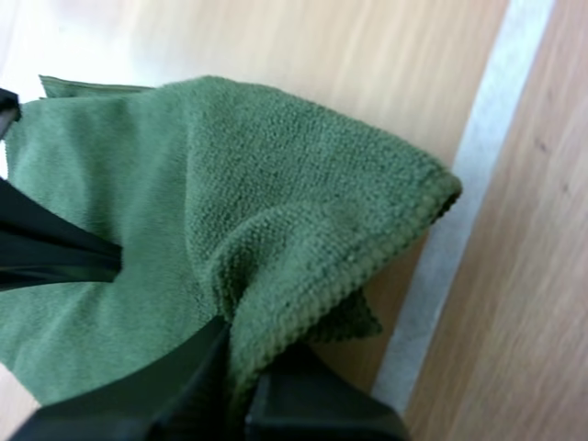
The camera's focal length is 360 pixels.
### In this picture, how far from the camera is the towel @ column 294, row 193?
The towel @ column 294, row 193 sits about 113 millimetres away.

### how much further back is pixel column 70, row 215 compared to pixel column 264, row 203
About 75 millimetres further away.

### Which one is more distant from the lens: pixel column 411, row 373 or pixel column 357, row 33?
I think pixel column 357, row 33.

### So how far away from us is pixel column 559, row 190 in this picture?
112 millimetres or so.

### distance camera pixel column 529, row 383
Around 108 millimetres.

